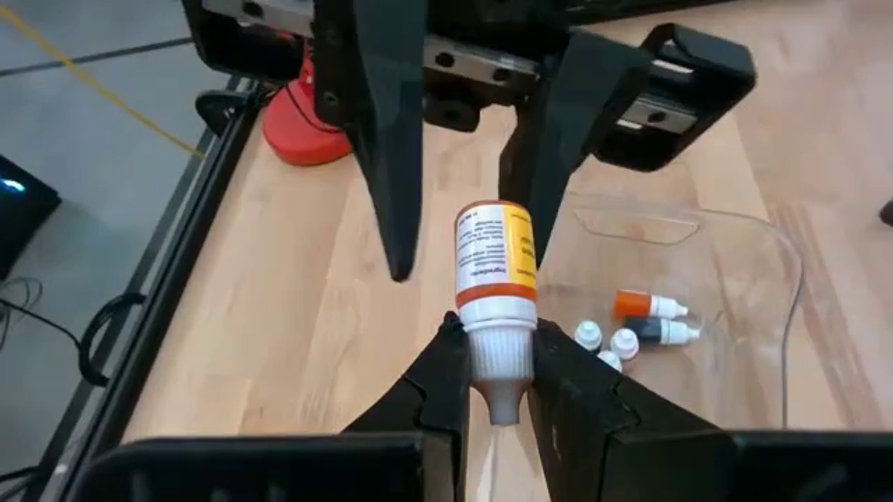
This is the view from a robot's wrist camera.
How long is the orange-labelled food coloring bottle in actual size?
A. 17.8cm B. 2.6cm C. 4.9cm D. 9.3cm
C.

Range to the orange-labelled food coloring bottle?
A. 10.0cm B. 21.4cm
A.

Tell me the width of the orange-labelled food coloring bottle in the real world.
1.7cm

